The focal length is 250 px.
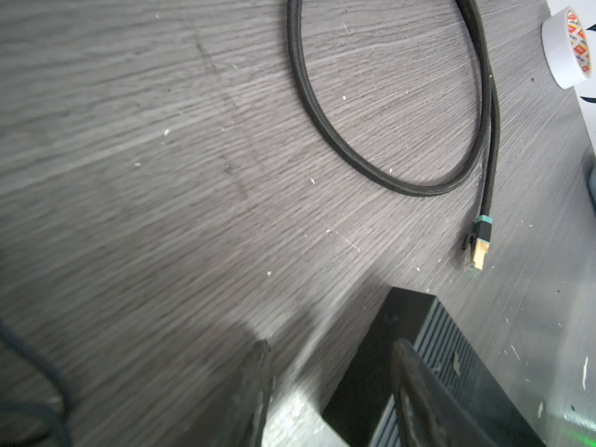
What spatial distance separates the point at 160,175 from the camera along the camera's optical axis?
95 millimetres

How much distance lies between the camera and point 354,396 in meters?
0.106

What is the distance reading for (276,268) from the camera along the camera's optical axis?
0.109 metres

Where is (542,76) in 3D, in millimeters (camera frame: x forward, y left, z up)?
(265, -301, 170)

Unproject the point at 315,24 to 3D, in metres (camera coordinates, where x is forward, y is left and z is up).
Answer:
(0.129, -0.010, 0.099)

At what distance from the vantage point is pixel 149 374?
89mm

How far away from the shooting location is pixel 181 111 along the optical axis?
0.325 feet

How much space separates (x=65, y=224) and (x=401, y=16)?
0.208 metres

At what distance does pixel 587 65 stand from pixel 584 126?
0.082 metres

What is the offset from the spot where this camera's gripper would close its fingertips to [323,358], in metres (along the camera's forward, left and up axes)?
(0.018, -0.001, -0.009)

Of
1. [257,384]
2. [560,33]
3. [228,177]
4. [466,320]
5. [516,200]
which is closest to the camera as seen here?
[257,384]

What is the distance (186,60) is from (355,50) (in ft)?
0.304

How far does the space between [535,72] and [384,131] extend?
0.281 m

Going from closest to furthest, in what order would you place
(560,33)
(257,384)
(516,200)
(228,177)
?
(257,384), (228,177), (516,200), (560,33)

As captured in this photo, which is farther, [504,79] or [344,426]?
[504,79]

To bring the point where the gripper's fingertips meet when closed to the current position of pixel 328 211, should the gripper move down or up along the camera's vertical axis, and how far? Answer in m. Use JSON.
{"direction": "up", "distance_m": 0.053}

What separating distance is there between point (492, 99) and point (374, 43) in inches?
5.13

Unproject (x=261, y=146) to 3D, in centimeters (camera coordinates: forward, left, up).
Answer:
(11.1, 1.5, 3.2)

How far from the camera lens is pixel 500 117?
0.192 metres

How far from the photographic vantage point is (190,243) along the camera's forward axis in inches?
3.80

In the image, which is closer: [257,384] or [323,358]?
[257,384]

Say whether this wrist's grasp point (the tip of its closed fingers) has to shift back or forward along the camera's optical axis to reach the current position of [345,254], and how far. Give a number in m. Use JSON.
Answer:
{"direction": "forward", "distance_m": 0.028}

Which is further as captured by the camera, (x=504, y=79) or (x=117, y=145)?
(x=504, y=79)

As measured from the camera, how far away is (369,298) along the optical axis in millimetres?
127

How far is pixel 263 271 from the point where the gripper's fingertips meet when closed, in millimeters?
40

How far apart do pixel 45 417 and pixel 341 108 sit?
149mm

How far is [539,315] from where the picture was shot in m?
0.202
